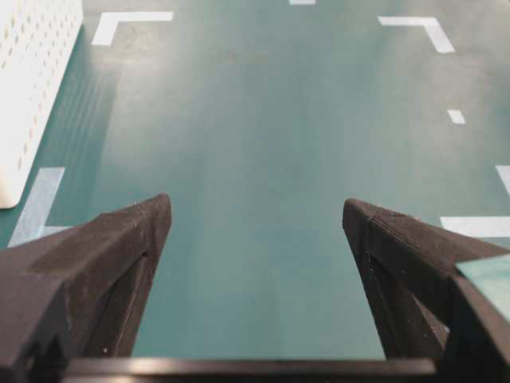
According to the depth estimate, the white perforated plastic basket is 376mm from the camera.
